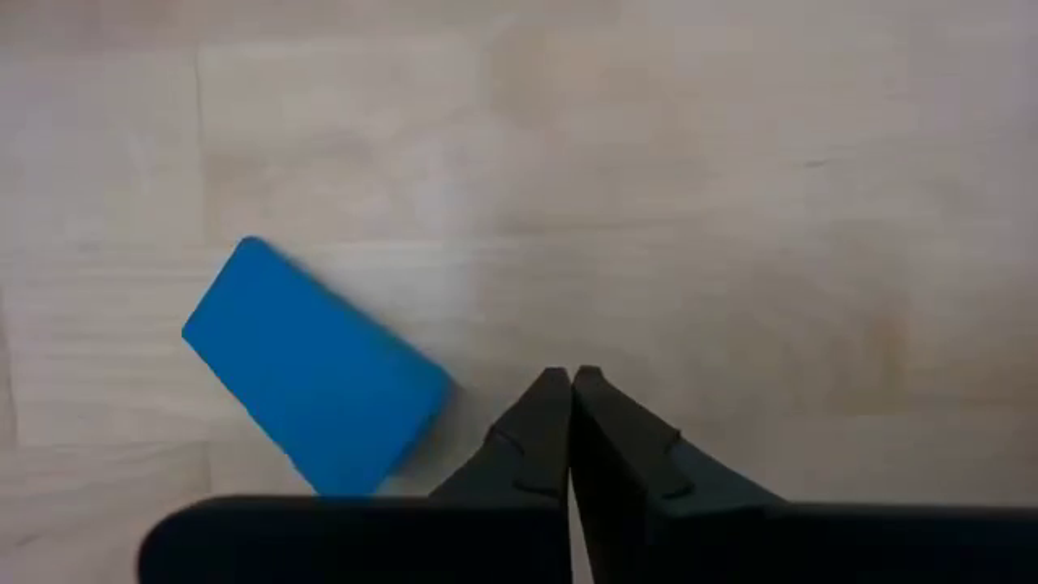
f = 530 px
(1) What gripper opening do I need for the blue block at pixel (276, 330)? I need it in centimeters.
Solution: 3.2cm
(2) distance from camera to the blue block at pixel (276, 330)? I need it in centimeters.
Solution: 11.3cm
